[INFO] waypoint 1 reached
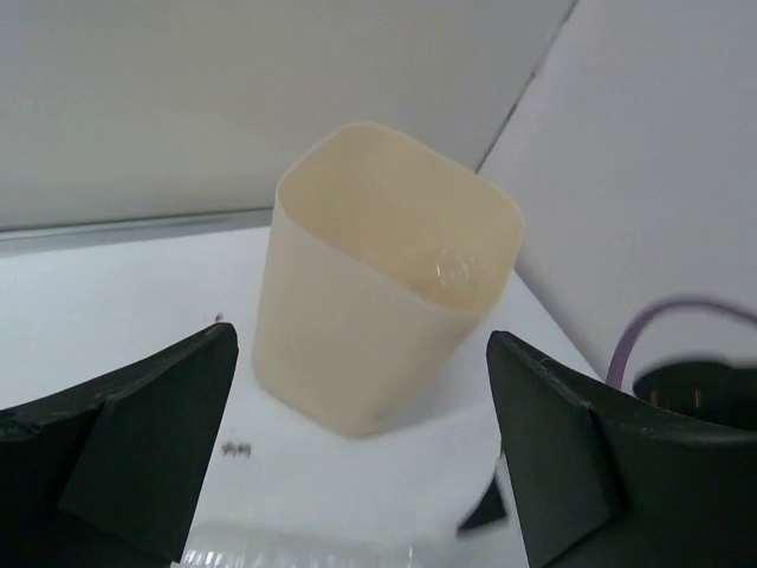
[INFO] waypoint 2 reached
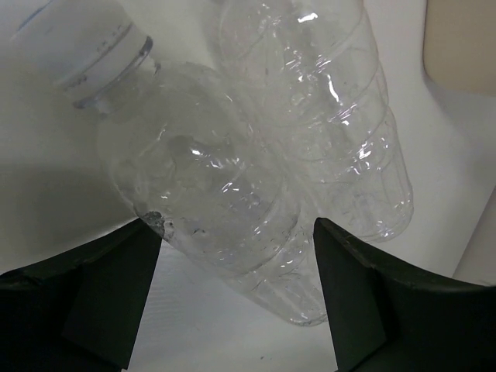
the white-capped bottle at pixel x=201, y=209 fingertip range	2.6cm
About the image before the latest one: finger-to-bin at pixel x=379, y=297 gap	20.0cm
